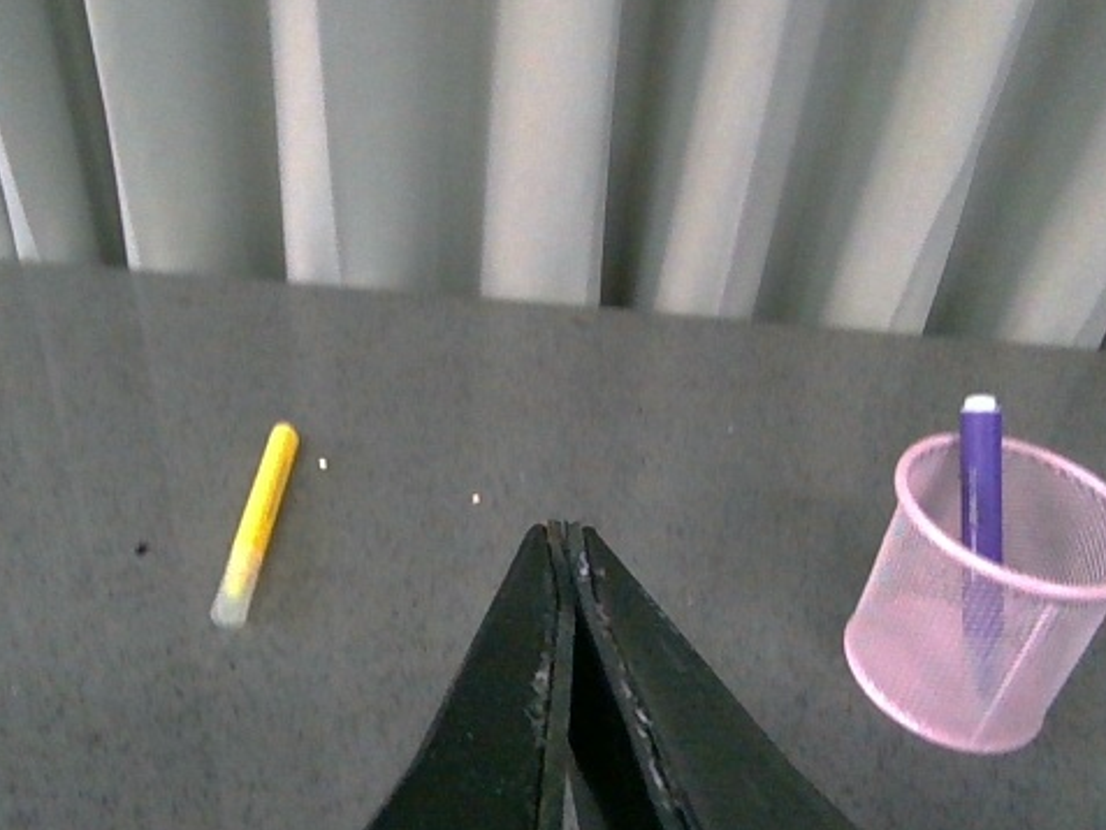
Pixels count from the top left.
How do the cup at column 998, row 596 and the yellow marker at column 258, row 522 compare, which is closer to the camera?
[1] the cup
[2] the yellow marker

[1]

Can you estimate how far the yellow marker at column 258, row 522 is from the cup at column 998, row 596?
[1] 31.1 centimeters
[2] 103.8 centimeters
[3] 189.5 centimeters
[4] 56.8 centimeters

[1]

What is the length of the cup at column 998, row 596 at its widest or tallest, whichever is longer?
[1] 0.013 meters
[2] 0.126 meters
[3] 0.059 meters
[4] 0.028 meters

[2]

